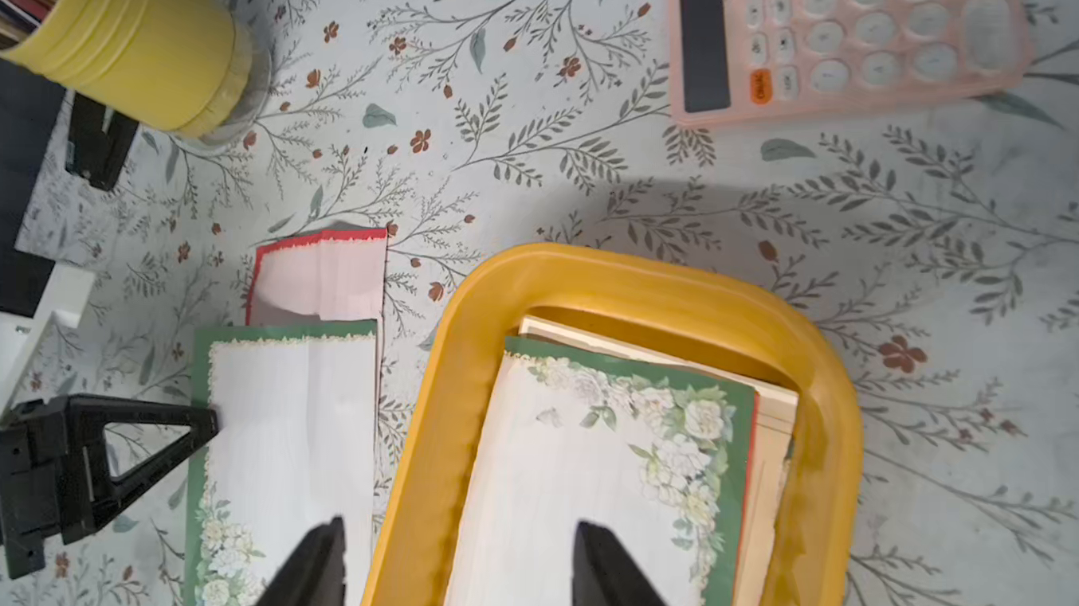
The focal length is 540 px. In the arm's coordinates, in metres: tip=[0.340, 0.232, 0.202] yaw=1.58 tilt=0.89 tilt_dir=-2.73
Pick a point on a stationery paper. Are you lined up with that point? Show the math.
Stationery paper: pixel (283, 473)
Where the gripper would land if lowered straight down: (640, 493)
Error right in the picture ≈ -0.229 m
Error up in the picture ≈ 0.003 m
Picture right, in the arm's axes = (cos(yaw), sin(yaw)) = (cos(1.58), sin(1.58)) = (-0.009, 1.000)
Picture up, in the arm's axes = (-sin(yaw), cos(yaw)) = (-1.000, -0.009)
Move = error right · picture right + error up · picture up = -0.229 · (-0.009, 1.000) + 0.003 · (-1.000, -0.009) = (-0.001, -0.229) m
New position = tip + move = (0.340, 0.232) + (-0.001, -0.229) = (0.339, 0.003) m
Distance to move = √((-0.001)² + (-0.229)²) = 0.229 m
Lined up (within 0.02 m)? 0.229 ≥ 0.02, so no
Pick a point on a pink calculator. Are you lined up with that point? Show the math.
Pink calculator: pixel (878, 18)
Where the gripper would land if lowered straight down: (640, 493)
Error right in the picture ≈ 0.128 m
Error up in the picture ≈ 0.196 m
Picture right, in the arm's axes = (cos(yaw), sin(yaw)) = (cos(1.58), sin(1.58)) = (-0.009, 1.000)
Picture up, in the arm's axes = (-sin(yaw), cos(yaw)) = (-1.000, -0.009)
Move = error right · picture right + error up · picture up = 0.128 · (-0.009, 1.000) + 0.196 · (-1.000, -0.009) = (-0.197, 0.126) m
New position = tip + move = (0.340, 0.232) + (-0.197, 0.126) = (0.143, 0.358) m
Distance to move = √((-0.197)² + 0.126²) = 0.234 m
Lined up (within 0.02 m)? 0.234 ≥ 0.02, so no
